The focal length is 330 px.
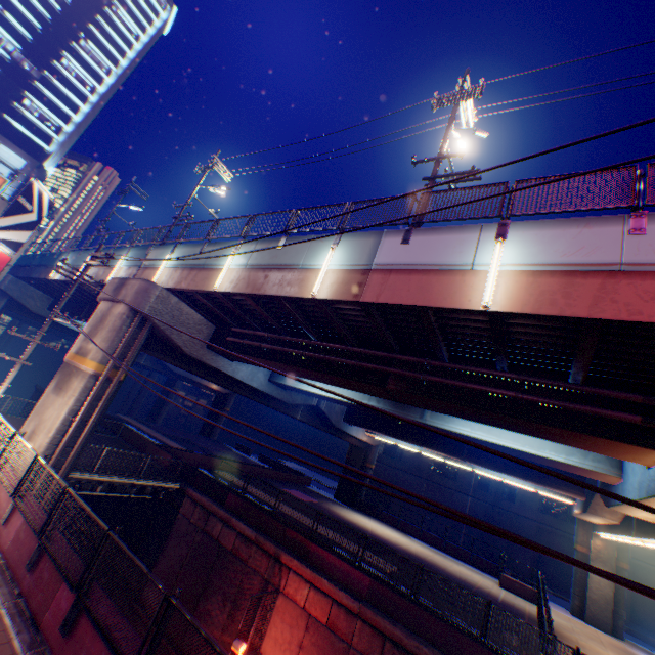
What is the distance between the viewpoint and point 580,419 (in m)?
8.57

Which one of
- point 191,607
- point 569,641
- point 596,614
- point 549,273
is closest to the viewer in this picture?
point 549,273

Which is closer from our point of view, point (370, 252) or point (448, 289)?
point (448, 289)

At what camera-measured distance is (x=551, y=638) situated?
1058 centimetres

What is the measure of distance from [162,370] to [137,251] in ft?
96.3

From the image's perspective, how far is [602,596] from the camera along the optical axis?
24.4m

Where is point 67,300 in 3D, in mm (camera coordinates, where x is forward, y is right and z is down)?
(14180, -11277, -1174)

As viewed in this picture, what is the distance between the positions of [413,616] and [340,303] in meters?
12.2

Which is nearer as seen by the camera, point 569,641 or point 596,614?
point 569,641

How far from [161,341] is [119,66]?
53.1 metres

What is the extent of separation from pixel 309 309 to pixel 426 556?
81.3 feet

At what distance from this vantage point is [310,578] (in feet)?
47.0

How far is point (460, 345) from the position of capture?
33.5ft

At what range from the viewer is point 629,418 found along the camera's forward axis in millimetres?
7844

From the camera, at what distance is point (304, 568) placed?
48.0 ft

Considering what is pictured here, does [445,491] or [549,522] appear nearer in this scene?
[549,522]

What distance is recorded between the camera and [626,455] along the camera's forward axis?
8875 mm

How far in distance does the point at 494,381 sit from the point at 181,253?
1481 cm

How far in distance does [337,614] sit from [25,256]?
132ft

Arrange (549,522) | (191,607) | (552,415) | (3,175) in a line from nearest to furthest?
(552,415) < (191,607) < (549,522) < (3,175)

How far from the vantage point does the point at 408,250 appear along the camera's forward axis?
30.8ft

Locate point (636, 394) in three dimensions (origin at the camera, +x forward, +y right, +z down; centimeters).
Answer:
(799, 753, 164)

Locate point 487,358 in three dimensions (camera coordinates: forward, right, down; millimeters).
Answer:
(10047, 4914, 958)
